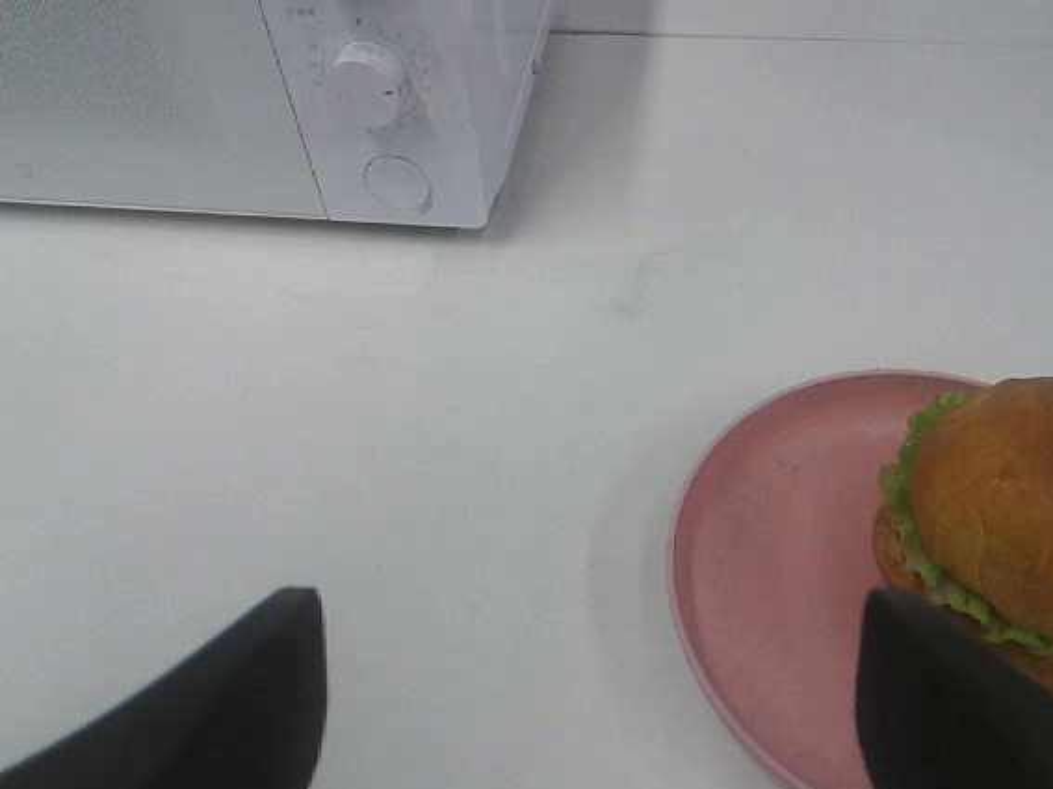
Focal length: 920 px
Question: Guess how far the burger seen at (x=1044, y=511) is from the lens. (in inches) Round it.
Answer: 12in

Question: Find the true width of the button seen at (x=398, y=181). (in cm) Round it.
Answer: 4cm

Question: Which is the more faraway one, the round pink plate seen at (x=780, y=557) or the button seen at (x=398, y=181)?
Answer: the button

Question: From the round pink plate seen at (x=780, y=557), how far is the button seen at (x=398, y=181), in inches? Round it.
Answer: 11in

